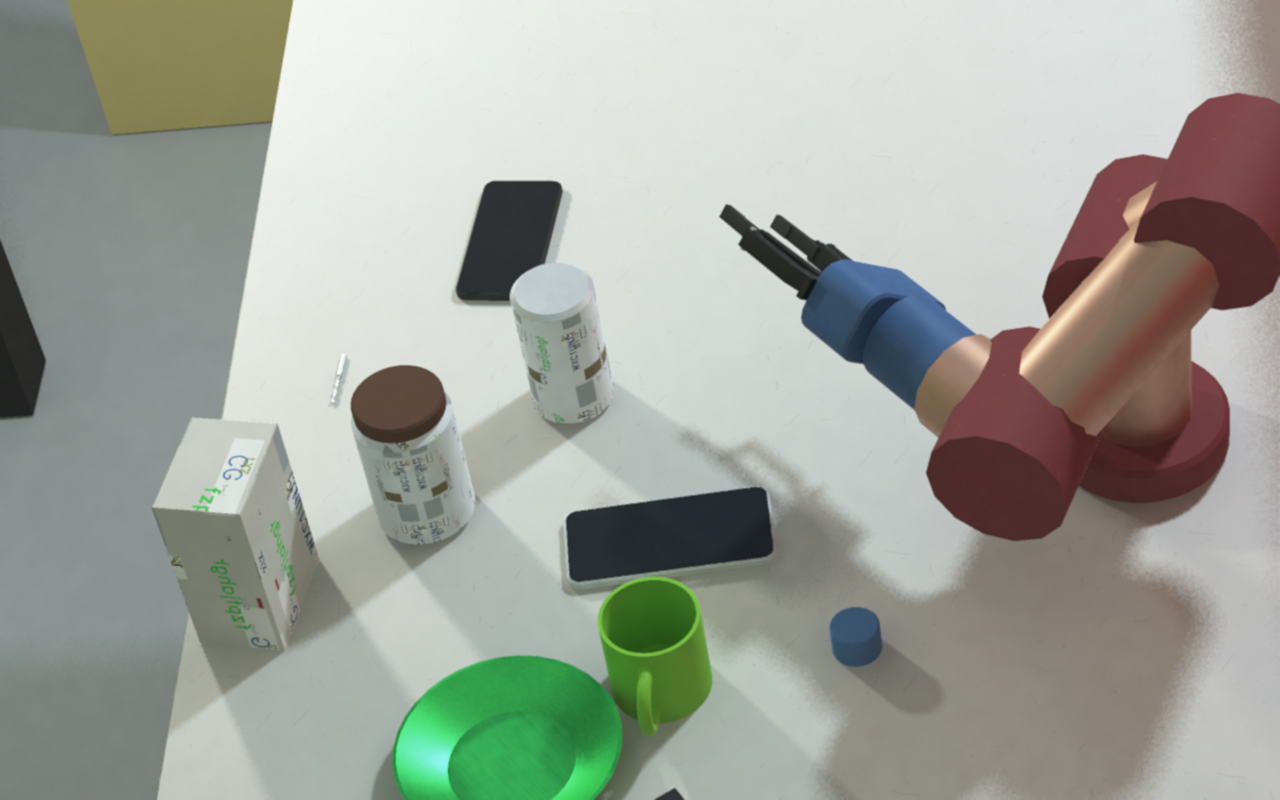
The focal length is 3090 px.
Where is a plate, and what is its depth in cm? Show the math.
Position in the image: (509, 734)
Opposite edges: (400, 727), (621, 727)
Size in the image = 621 - 400 = 221 px
Actual size ≈ 16.2 cm
Distance from the camera = focal length × actual size / size in the image = 3090 × 16.2 / 221 = 226.5 cm
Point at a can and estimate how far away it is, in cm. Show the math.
Position in the image: (562, 342)
Opposite edges: (545, 264), (580, 421)
Size in the image = √((580 - 545)² + (421 - 264)²) = 161 px
Actual size ≈ 13.2 cm
Distance from the camera = focal length × actual size / size in the image = 3090 × 13.2 / 161 = 253.3 cm
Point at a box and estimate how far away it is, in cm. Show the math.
Position in the image: (237, 533)
Opposite edges: (200, 418), (271, 648)
Size in the image = √((271 - 200)² + (648 - 418)²) = 241 px
Actual size ≈ 18.3 cm
Distance from the camera = focal length × actual size / size in the image = 3090 × 18.3 / 241 = 234.6 cm
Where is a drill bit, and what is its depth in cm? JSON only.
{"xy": [338, 377], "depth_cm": 252.8}
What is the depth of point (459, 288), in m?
2.578
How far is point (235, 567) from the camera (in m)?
2.271
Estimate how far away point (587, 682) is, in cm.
224.3
